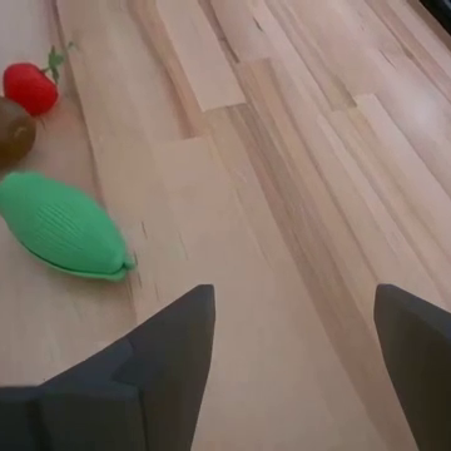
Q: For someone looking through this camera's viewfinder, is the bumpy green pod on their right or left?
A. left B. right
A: A
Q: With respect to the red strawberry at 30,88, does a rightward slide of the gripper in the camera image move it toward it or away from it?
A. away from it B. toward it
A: A
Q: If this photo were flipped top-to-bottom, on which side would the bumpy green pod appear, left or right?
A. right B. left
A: B
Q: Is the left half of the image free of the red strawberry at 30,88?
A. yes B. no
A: B
